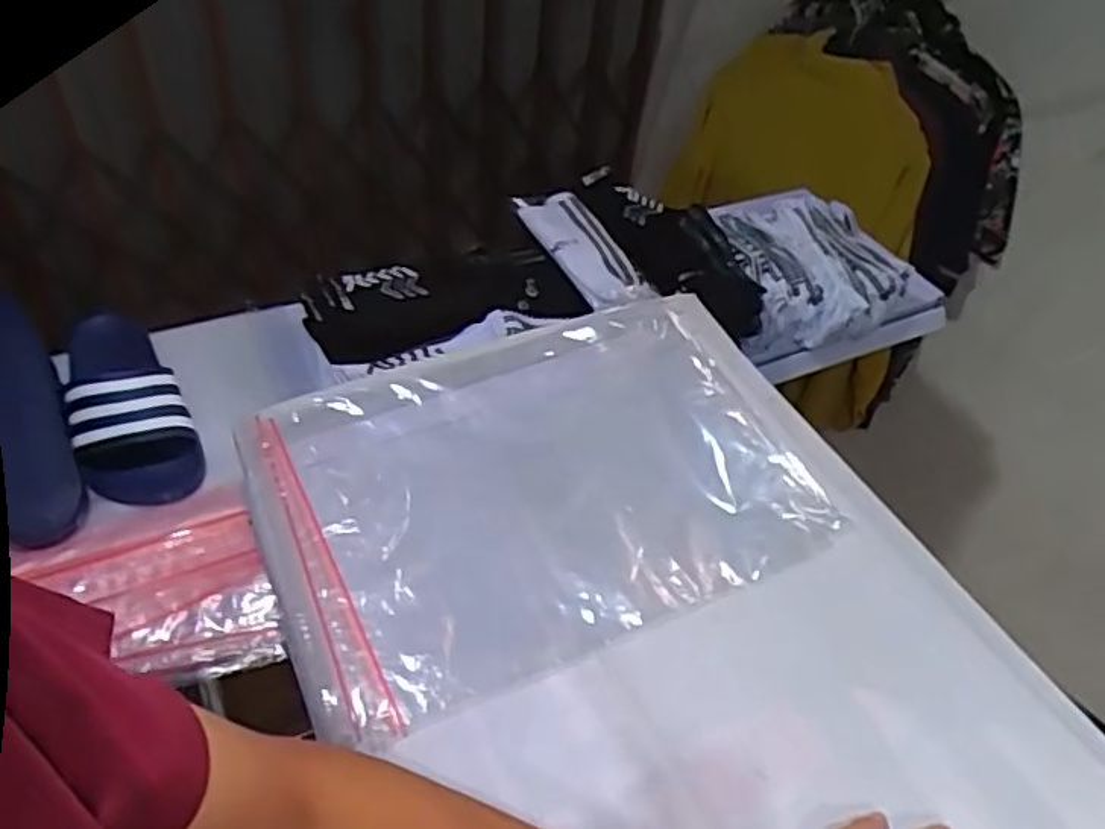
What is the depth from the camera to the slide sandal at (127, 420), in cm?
81.7
